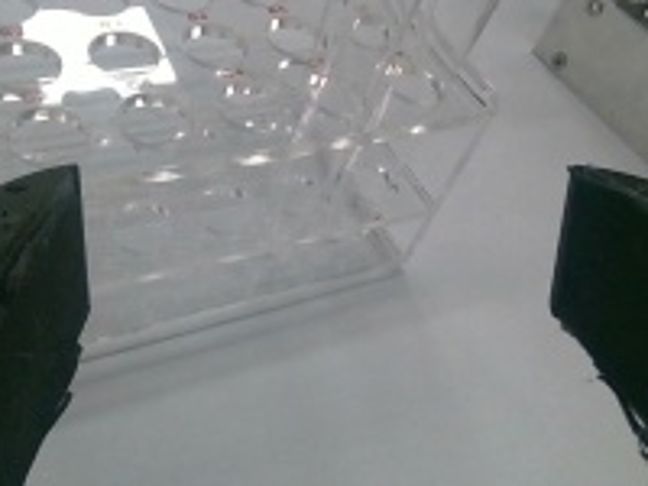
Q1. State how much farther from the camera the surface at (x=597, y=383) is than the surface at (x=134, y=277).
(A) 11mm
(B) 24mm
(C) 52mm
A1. C

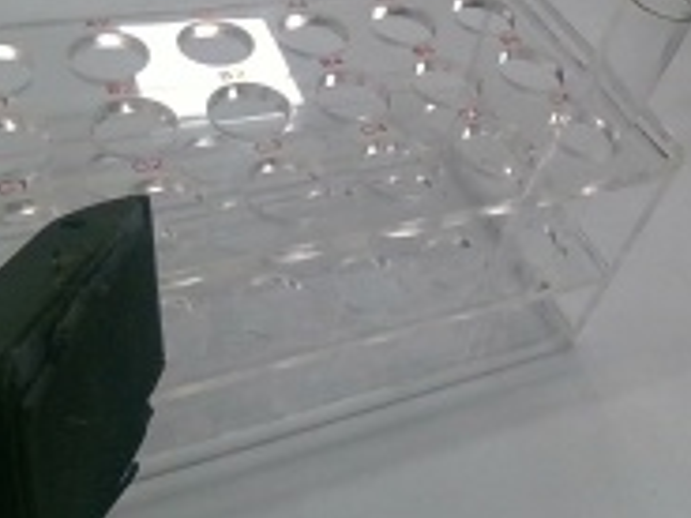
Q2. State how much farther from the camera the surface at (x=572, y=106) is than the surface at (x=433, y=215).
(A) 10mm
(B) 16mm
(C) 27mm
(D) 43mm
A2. C

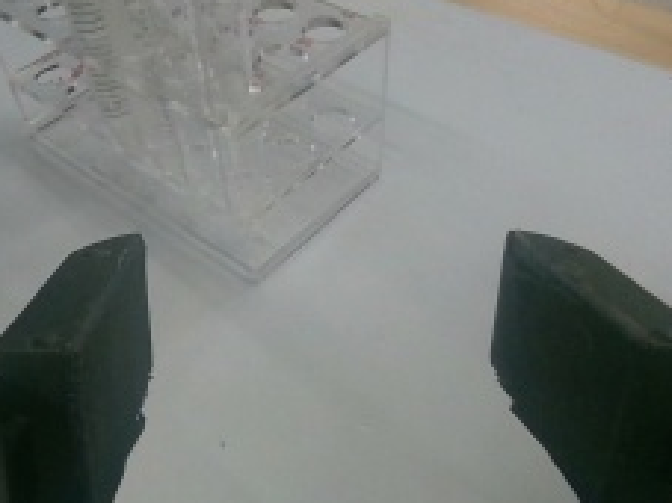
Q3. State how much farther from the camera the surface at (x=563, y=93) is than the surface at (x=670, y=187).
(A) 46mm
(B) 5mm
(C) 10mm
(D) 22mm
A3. A

